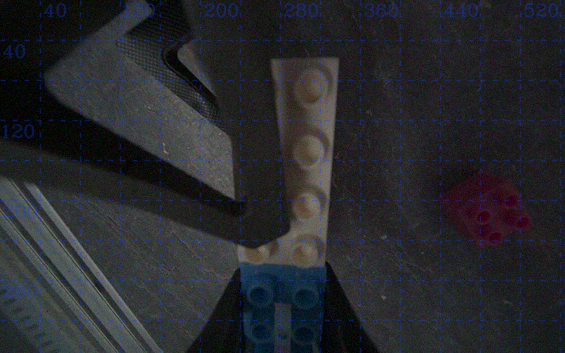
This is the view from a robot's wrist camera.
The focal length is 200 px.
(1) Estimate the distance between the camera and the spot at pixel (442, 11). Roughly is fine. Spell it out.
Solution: eleven centimetres
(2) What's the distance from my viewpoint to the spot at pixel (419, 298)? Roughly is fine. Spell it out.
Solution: sixteen centimetres
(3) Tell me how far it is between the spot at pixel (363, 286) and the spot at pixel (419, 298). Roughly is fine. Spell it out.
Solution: five centimetres
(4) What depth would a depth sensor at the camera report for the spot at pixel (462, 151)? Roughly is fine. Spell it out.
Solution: thirteen centimetres
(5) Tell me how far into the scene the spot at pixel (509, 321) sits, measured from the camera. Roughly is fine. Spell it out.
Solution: sixteen centimetres
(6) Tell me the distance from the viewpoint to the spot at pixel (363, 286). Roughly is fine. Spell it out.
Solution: sixteen centimetres
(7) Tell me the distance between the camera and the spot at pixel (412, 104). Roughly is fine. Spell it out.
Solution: thirteen centimetres
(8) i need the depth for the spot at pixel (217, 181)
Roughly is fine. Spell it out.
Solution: fifteen centimetres
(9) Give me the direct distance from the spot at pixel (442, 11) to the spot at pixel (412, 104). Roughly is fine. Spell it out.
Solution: five centimetres
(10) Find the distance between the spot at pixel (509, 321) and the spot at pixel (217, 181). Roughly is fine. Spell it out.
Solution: twenty-six centimetres
